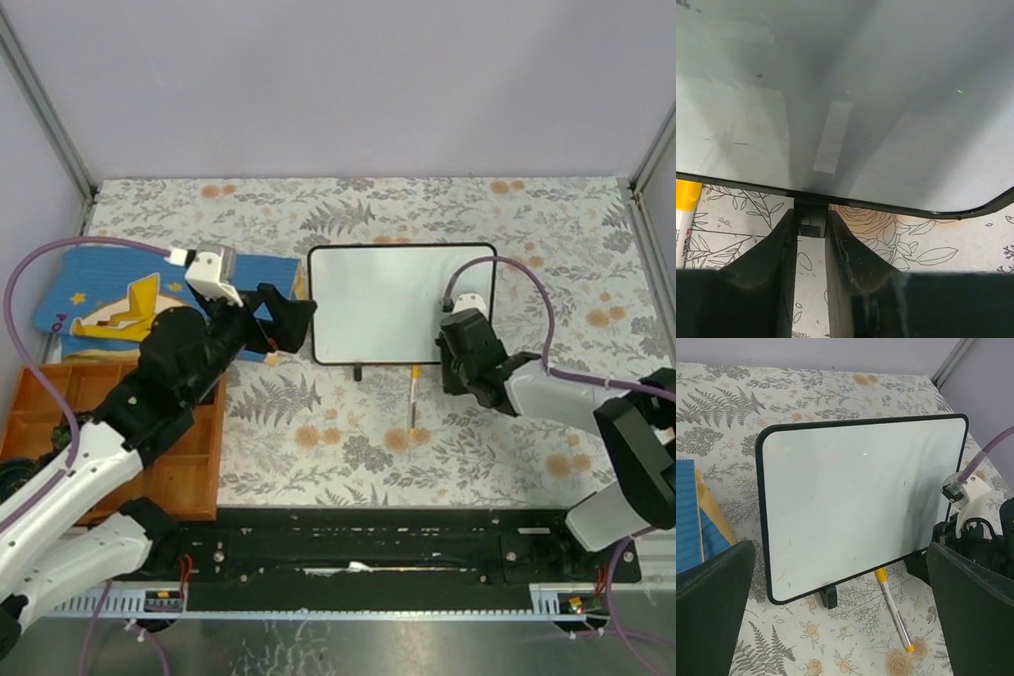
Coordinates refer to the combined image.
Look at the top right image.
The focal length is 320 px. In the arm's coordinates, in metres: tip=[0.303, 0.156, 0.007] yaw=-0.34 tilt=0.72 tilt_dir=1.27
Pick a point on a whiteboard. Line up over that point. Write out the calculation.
Whiteboard: at (867, 109)
Spot straight below the gripper: (812, 216)
Error right in the image ≈ 0.016 m
Error up in the image ≈ 0.045 m
Image right, in the arm's axes = (cos(yaw), sin(yaw)) = (cos(-0.34), sin(-0.34)) = (0.943, -0.333)
Image up, in the arm's axes = (-sin(yaw), cos(yaw)) = (0.333, 0.943)
Move = error right * image right + error up * image up = 0.016 * (0.943, -0.333) + 0.045 * (0.333, 0.943) = (0.030, 0.037) m
New position = tip + move = (0.303, 0.156) + (0.030, 0.037) = (0.333, 0.193) m
Length of the move = sqrt(0.030^2 + 0.037^2) = 0.048 m
Lined up before the move (within 0.02 m)? 0.048 >= 0.02, so no
